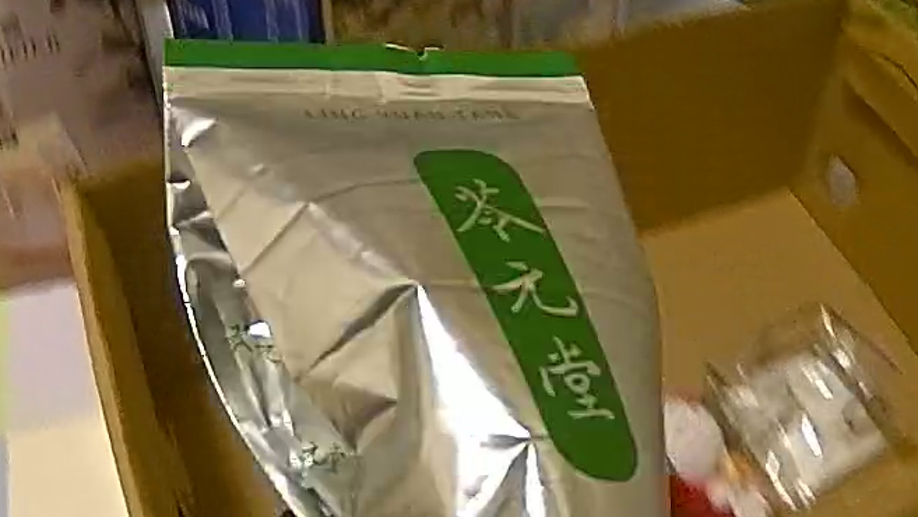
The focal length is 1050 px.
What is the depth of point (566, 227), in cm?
15.7
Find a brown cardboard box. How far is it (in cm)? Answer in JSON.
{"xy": [795, 155], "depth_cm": 49.8}
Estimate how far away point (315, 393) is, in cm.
13.7
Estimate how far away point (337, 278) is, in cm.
14.1
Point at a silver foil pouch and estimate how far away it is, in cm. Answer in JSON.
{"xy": [415, 288], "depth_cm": 13.8}
